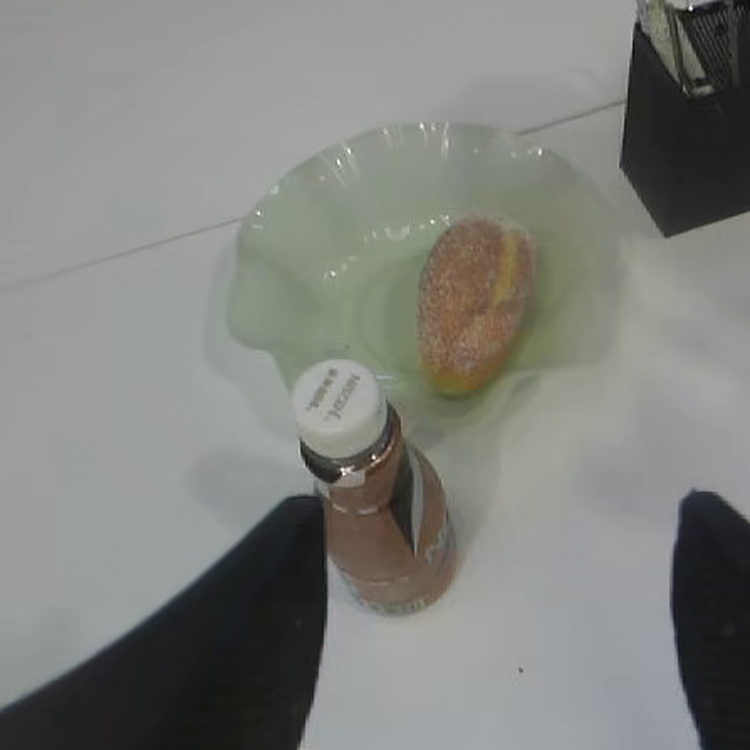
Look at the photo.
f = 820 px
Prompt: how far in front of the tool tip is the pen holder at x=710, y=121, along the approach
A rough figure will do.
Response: 37 centimetres more.

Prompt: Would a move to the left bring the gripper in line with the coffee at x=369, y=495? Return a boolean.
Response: true

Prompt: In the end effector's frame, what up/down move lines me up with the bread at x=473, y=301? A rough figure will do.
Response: It's 7 centimetres down.

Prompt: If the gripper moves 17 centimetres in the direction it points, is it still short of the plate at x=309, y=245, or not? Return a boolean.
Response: true

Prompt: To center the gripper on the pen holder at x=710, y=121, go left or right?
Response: My answer: right.

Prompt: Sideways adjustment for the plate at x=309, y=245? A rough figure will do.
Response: About 11 centimetres to the left, I think.

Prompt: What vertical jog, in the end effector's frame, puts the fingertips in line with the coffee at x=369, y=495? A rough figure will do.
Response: It's 9 centimetres down.

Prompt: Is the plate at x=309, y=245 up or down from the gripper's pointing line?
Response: You'd move down.

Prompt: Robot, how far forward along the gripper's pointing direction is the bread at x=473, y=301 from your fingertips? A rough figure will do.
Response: 31 centimetres along the approach axis.

